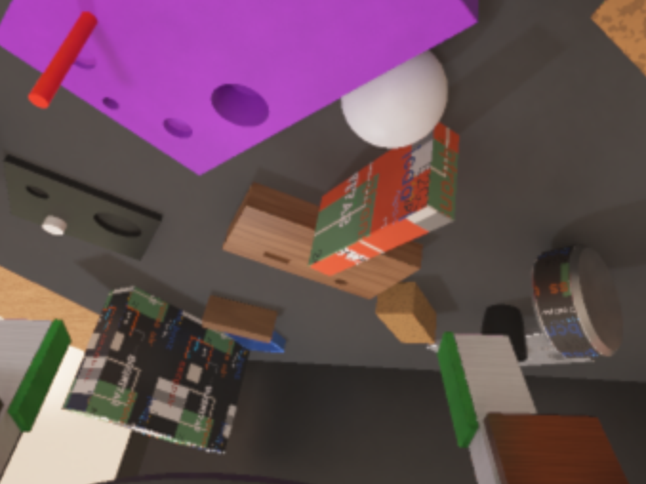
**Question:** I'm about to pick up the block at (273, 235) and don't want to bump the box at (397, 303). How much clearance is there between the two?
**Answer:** 10 mm

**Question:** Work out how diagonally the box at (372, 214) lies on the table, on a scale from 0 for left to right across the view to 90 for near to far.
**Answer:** 56 degrees

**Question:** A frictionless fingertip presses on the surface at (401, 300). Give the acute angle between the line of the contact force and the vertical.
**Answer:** 90 degrees

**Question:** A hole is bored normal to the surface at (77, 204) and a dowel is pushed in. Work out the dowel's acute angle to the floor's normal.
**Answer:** 0 degrees

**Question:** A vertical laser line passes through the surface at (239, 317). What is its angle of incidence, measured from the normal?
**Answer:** 89 degrees

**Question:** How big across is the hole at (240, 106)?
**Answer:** 30 mm

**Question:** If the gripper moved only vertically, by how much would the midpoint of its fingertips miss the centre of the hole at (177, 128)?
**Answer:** 117 mm

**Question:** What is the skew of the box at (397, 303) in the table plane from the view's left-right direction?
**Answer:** 65 degrees

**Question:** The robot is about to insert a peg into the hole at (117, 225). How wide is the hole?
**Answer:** 51 mm

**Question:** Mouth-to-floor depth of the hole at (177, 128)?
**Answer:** 5 mm

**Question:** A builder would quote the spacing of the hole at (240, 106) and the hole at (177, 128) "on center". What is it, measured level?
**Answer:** 46 mm

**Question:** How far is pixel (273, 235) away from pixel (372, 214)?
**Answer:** 130 mm

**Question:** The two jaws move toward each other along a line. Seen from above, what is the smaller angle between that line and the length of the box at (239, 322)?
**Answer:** 7 degrees

